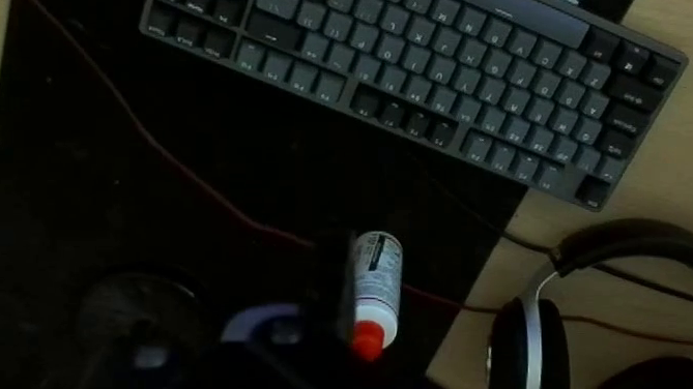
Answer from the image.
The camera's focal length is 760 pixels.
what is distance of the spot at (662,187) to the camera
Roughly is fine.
around 23 inches

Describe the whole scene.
A desk is seen from above, with a dark mat covering much of a light wooden surface. A grey and black keyboard lies at the top, a small white bottle is near the middle, and headphones rest on the right. A thin reddish cable runs across the mat, and dark, blurry shapes fill the lower left.

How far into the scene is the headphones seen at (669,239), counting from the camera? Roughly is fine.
around 22 inches

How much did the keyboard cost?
The photo can't show its price.

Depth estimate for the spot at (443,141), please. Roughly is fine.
around 21 inches

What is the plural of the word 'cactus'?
Cacti or cactuses.

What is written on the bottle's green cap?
The cap isn't green; it's red.

